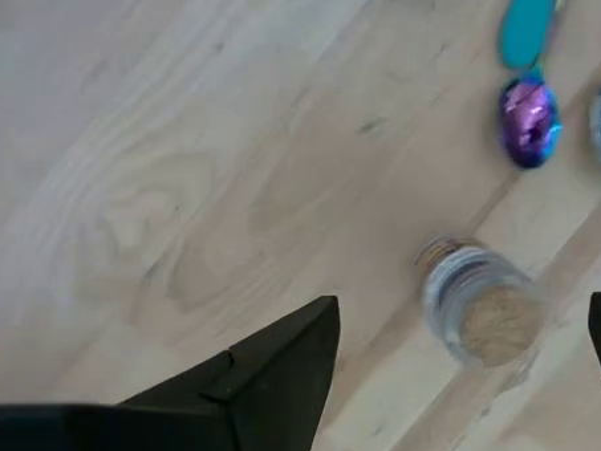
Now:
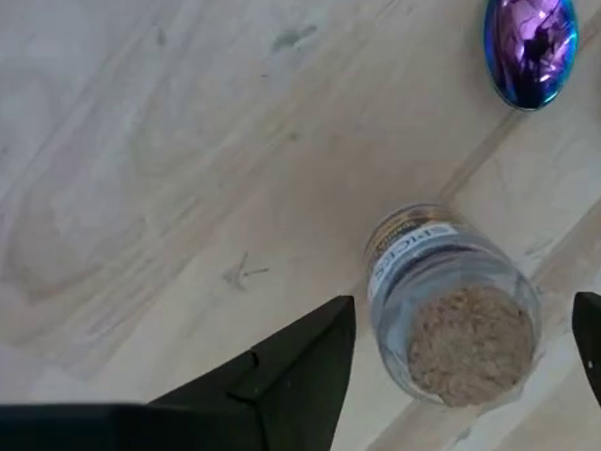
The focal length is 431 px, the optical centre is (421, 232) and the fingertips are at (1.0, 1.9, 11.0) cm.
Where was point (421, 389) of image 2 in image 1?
[468, 353]
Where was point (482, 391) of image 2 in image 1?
[507, 354]
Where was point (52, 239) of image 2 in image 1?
[201, 268]
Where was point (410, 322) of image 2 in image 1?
[460, 310]
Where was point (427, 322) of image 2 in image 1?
[473, 308]
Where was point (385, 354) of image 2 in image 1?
[444, 331]
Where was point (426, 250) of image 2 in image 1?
[465, 264]
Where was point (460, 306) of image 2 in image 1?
[493, 297]
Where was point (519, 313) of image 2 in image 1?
[529, 303]
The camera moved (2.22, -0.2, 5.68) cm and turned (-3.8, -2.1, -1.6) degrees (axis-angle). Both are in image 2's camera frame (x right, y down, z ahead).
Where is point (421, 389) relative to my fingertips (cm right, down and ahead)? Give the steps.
Match in image 1: (468, 353)
Lens distortion: small
With the camera's turn undone = (468, 353) rotated by (3.8, 2.1, 1.6) degrees = (480, 325)
Disparity in y = 325 − 389 = -64 px
Pixels from centre = 325 − 232 = 93 px
Depth = (focal length × move down − pixels from centre × move ahead) / disparity = (431 × (-0.2) − 93 × 5.68) / (-64) = (-86.2 − 528.24) / (-64) = -614.44 / (-64) = 9.6 cm
Right of the camera = (x − centre x) × depth / focal length = (421 − 421) × 9.6 / 431 = 0.0 cm
Down from the camera = (y − centre y) × depth / focal length = (389 − 232) × 9.6 / 431 = 3.5 cm
From the fingertips = (right, down, depth) − fingertips = (0.0, 3.5, 9.6) − (1.0, 1.9, 11.0) = (-1.0, 1.6, -1.4) cm
If I closed now, would that point be between the fingertips? maybe
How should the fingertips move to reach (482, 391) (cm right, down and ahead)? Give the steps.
Match in image 1: (507, 354)
Lens distortion: small
With the camera's turn undone = (507, 354) rotated by (3.8, 2.1, 1.6) degrees = (519, 327)
Disparity in y = 327 − 391 = -64 px
Pixels from centre = 327 − 232 = 95 px
Depth = (focal length × move down − pixels from centre × move ahead) / disparity = (431 × (-0.2) − 95 × 5.68) / (-64) = (-86.2 − 539.6) / (-64) = -625.8 / (-64) = 9.8 cm
Right of the camera = (x − centre x) × depth / focal length = (482 − 421) × 9.8 / 431 = 1.4 cm
Down from the camera = (y − centre y) × depth / focal length = (391 − 232) × 9.8 / 431 = 3.6 cm
From the fingertips = (right, down, depth) − fingertips = (1.4, 3.6, 9.8) − (1.0, 1.9, 11.0) = (0.4, 1.7, -1.2) cm
If I closed now, would that point be between the fingertips? maybe
